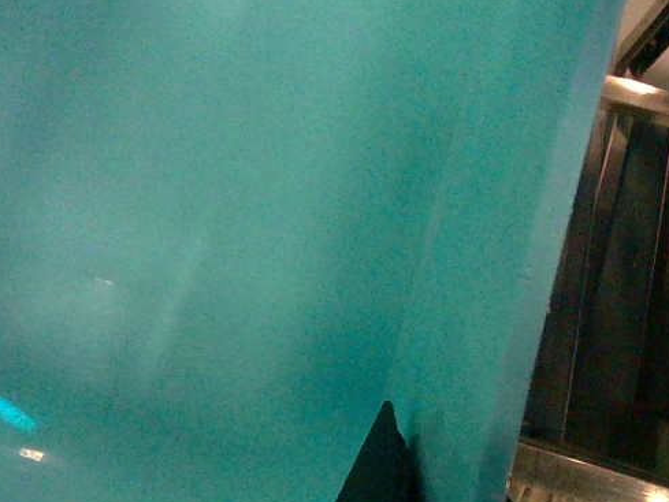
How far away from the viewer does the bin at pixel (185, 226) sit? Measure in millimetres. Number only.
170
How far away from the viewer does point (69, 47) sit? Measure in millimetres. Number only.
184
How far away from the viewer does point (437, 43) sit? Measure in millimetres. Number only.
175
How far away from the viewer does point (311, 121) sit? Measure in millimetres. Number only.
176
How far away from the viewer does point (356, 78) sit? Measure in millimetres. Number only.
177
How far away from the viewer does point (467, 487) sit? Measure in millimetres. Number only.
64
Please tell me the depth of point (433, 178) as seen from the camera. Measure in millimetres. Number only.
167
